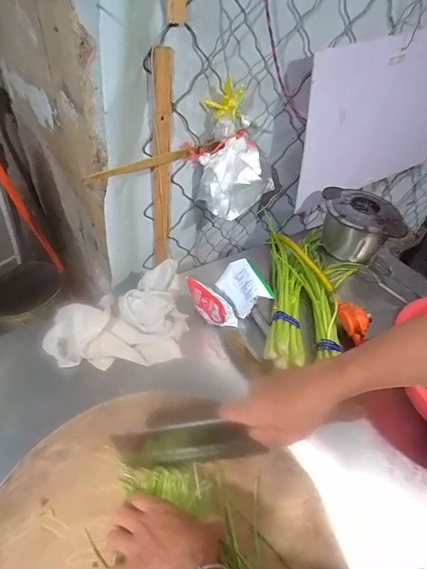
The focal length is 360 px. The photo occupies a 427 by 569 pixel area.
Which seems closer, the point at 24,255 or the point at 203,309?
the point at 203,309

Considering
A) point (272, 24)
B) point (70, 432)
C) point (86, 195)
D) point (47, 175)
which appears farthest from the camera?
point (47, 175)

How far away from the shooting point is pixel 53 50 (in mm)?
685

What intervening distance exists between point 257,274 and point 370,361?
1.319 feet

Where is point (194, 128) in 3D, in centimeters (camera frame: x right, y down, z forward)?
(-4.6, -36.7, 82.7)

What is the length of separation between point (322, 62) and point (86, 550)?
3.256 ft

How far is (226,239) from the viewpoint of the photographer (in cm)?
117.1

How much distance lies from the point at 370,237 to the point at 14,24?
1003mm

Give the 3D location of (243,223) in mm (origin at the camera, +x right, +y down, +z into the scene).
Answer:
(98, -200, 1169)

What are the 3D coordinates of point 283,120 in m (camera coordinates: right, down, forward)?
(0.185, -0.435, 0.937)

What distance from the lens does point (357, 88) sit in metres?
0.89

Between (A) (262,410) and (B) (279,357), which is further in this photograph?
(B) (279,357)

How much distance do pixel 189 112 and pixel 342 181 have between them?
829 mm

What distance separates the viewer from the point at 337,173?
1.35 m

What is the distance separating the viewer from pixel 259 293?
766 mm

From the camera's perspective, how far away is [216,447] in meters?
0.50

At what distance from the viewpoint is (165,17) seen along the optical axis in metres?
0.64

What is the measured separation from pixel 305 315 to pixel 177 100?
58.4 cm

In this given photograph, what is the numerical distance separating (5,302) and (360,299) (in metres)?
1.33

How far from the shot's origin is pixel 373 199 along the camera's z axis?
3.223 ft

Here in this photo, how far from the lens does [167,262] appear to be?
86.5cm

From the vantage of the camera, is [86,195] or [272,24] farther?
[86,195]

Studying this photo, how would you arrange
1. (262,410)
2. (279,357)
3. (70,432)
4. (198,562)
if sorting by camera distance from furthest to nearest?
(279,357) → (70,432) → (262,410) → (198,562)
